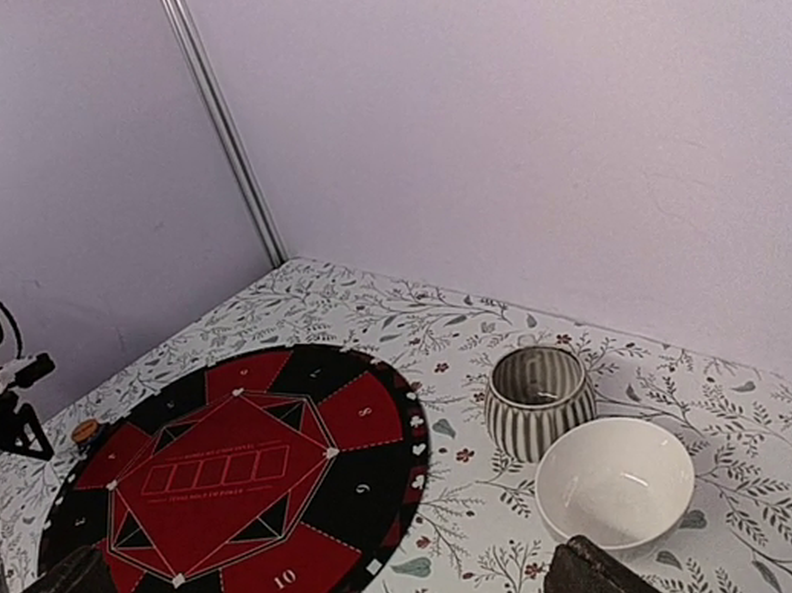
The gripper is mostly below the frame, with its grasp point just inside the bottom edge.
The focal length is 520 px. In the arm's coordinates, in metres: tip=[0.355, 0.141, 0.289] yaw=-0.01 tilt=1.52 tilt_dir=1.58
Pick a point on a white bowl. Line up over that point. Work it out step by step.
White bowl: pixel (616, 479)
Going straight down, the gripper lands: below the picture
Gap right in the picture ≈ 0.152 m
Gap up in the picture ≈ 0.185 m
Picture right, in the arm's axes = (cos(yaw), sin(yaw)) = (cos(-0.01), sin(-0.01)) = (1.000, -0.010)
Picture up, in the arm's axes = (-sin(yaw), cos(yaw)) = (0.010, 1.000)
Move = gap right * picture right + gap up * picture up = 0.152 * (1.000, -0.010) + 0.185 * (0.010, 1.000) = (0.154, 0.183) m
Target = tip + move = (0.355, 0.141) + (0.154, 0.183) = (0.509, 0.324) m
Distance to move = sqrt(0.154^2 + 0.183^2) = 0.239 m
Lined up before moving (within 0.02 m)? 0.239 >= 0.02, so no
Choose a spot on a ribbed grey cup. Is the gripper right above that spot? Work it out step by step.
Ribbed grey cup: pixel (534, 384)
Going straight down, the gripper lands: below the picture
Gap right in the picture ≈ 0.127 m
Gap up in the picture ≈ 0.320 m
Picture right, in the arm's axes = (cos(yaw), sin(yaw)) = (cos(-0.01), sin(-0.01)) = (1.000, -0.010)
Picture up, in the arm's axes = (-sin(yaw), cos(yaw)) = (0.010, 1.000)
Move = gap right * picture right + gap up * picture up = 0.127 * (1.000, -0.010) + 0.320 * (0.010, 1.000) = (0.130, 0.319) m
Target = tip + move = (0.355, 0.141) + (0.130, 0.319) = (0.485, 0.460) m
Distance to move = sqrt(0.130^2 + 0.319^2) = 0.344 m
Lined up (within 0.02 m)? 0.344 >= 0.02, so no
